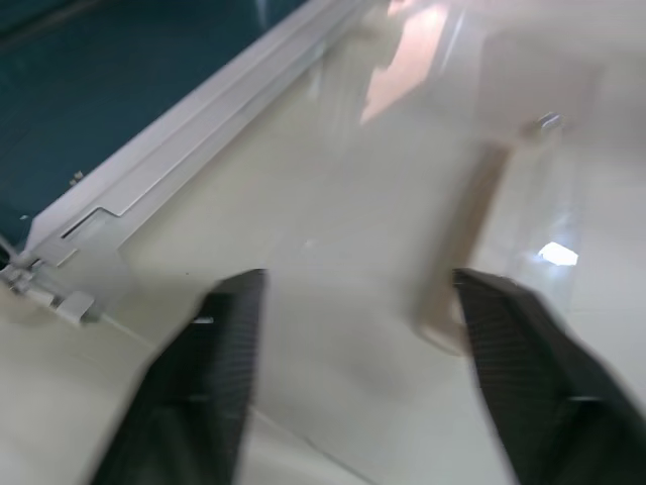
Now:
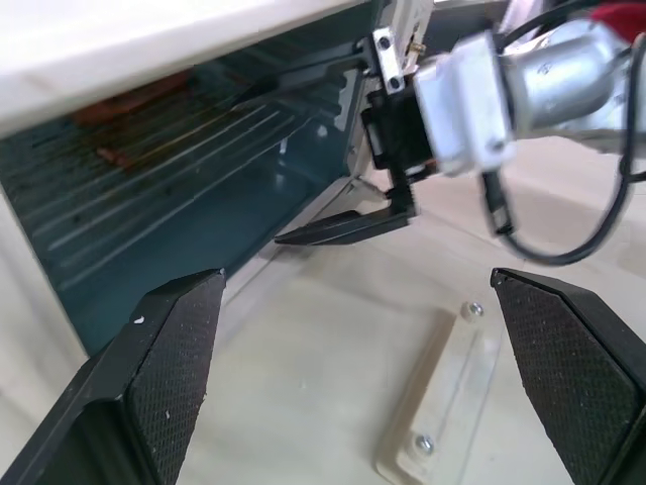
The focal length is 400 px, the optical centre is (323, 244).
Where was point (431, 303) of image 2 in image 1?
[476, 138]
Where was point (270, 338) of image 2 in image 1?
[265, 185]
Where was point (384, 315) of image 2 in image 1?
[415, 154]
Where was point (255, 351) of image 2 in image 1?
[247, 200]
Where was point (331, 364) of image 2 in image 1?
[350, 212]
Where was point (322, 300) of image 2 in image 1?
[332, 139]
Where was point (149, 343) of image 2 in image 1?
on the gripper
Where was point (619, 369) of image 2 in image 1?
on the gripper
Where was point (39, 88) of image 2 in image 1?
out of view
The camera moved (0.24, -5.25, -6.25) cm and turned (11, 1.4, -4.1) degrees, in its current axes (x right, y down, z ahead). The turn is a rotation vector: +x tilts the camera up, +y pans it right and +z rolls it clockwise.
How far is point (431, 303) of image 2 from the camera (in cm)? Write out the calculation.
In image 1: (476, 138)
Lens distortion: small
Without the rotation = (476, 138) rotated by (-11, -1.4, 4.1) degrees = (465, 228)
Disparity in y = 228 − 303 = -75 px
Pixels from centre = 228 − 244 = -16 px
Depth = (focal length × move down − pixels from centre × move ahead) ÷ disparity = (400 × (-5.25) − (-16) × (-6.25)) ÷ (-75) = (-2100 − 100) ÷ (-75) = -2200 ÷ (-75) = 29.3 cm
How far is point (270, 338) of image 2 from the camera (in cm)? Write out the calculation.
In image 1: (265, 185)
Lens distortion: small
Without the rotation = (265, 185) rotated by (-11, -1.4, 4.1) degrees = (257, 258)
Disparity in y = 258 − 338 = -80 px
Pixels from centre = 258 − 244 = 14 px
Depth = (focal length × move down − pixels from centre × move ahead) ÷ disparity = (400 × (-5.25) − 14 × (-6.25)) ÷ (-80) = (-2100 − (-87.5)) ÷ (-80) = -2012.5 ÷ (-80) = 25.2 cm
